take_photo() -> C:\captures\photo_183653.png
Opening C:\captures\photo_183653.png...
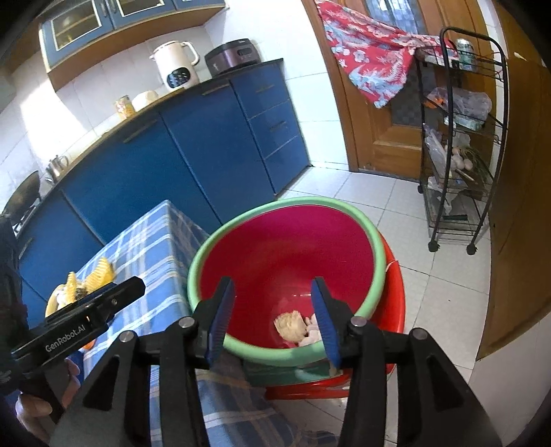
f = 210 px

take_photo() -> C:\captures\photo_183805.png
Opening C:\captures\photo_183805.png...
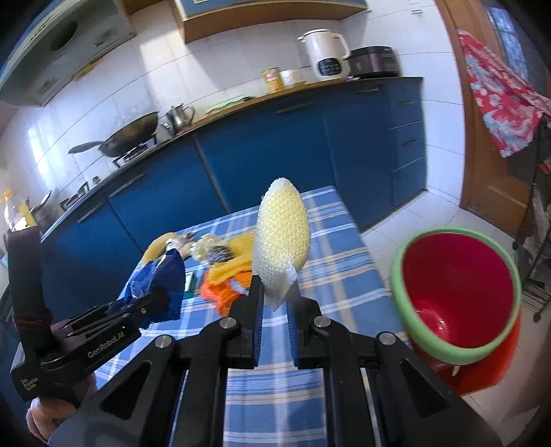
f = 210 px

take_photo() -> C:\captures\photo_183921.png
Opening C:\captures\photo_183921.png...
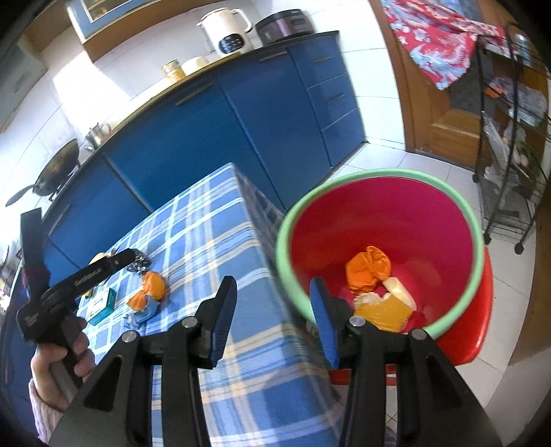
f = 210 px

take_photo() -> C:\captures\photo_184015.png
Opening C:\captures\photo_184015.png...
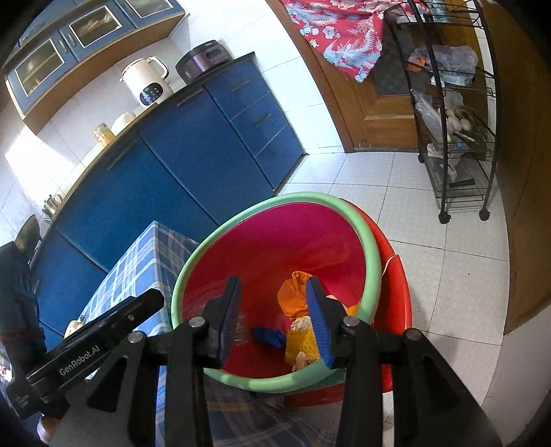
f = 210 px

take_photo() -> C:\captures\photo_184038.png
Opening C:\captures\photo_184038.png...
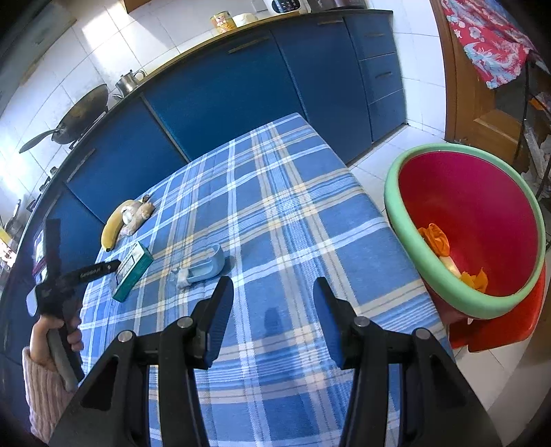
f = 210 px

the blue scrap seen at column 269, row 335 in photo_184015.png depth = 35 cm
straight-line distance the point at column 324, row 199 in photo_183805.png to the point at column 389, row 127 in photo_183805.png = 76 cm
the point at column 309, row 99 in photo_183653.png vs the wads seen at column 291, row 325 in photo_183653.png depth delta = 70 cm
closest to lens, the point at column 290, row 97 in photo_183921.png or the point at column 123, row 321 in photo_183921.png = the point at column 123, row 321 in photo_183921.png
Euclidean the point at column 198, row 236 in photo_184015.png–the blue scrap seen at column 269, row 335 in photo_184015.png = 66 cm
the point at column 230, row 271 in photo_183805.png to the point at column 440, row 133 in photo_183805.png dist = 136 cm
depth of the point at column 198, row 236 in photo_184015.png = 90 cm
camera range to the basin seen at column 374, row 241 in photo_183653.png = 23 cm
